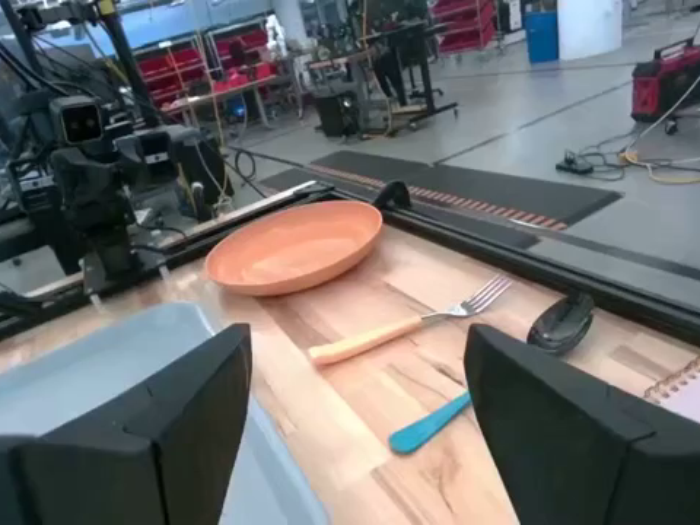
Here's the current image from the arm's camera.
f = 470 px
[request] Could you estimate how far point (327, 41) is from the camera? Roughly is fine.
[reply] 463 centimeters
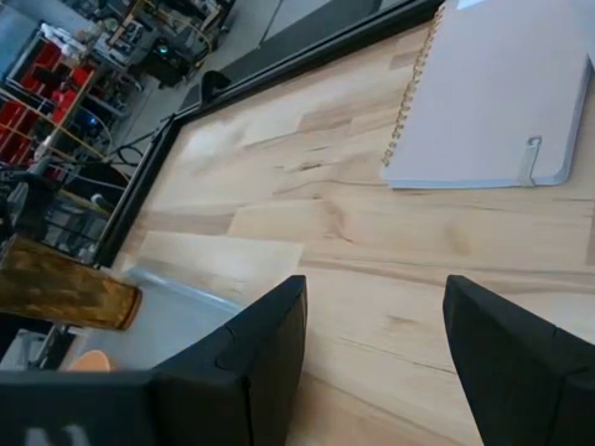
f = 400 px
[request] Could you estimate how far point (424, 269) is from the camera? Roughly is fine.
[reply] 24 centimeters
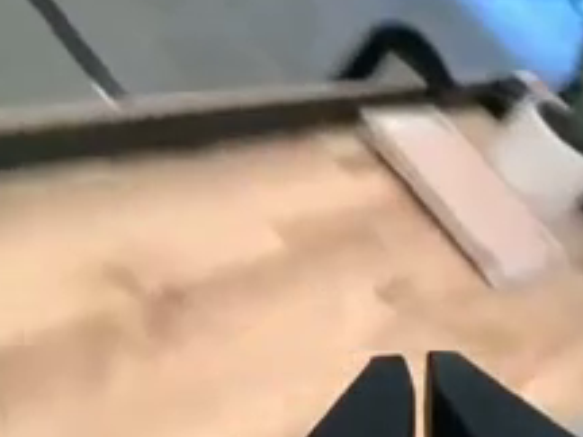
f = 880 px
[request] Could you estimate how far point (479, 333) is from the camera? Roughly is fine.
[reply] 59 centimeters
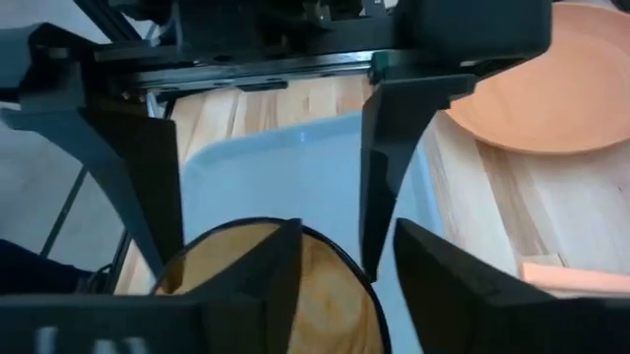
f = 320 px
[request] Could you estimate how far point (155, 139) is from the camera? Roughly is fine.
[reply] 13 centimeters
